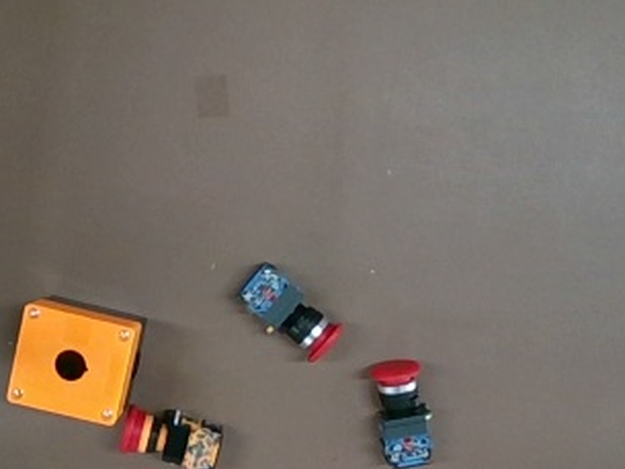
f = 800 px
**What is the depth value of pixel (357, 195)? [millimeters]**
Looks like 603 mm.

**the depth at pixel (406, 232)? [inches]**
Looks like 24 in.

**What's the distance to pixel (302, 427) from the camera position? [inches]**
Maybe 24 in.

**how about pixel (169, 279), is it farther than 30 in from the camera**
nope

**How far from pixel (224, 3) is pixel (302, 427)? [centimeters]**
Estimated: 32 cm.

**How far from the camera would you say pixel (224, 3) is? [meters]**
I'd estimate 0.59 m.

